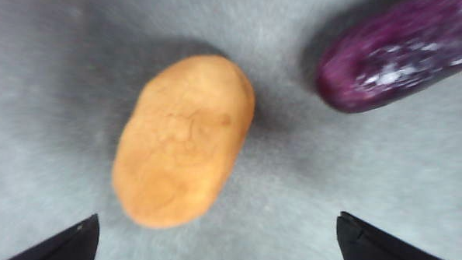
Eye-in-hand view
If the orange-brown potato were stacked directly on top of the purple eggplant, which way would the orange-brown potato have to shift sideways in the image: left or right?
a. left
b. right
b.
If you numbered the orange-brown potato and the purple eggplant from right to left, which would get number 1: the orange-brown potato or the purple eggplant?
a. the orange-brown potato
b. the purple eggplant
b.
